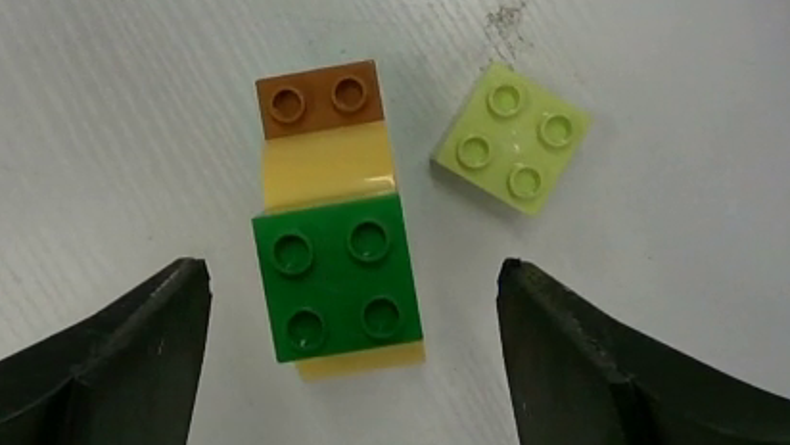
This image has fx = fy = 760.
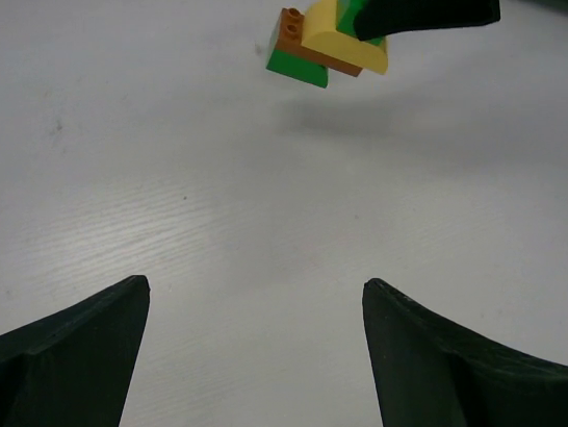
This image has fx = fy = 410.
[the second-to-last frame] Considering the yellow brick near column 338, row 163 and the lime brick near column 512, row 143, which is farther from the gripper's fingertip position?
The lime brick.
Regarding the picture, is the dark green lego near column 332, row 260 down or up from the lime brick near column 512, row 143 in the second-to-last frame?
Down.
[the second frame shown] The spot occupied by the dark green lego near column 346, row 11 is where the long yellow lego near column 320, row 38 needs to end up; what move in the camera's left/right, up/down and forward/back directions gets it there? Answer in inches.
Right 0.5 in, up 0.3 in, back 0.7 in.
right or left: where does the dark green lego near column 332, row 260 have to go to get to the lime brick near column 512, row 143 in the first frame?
Right.
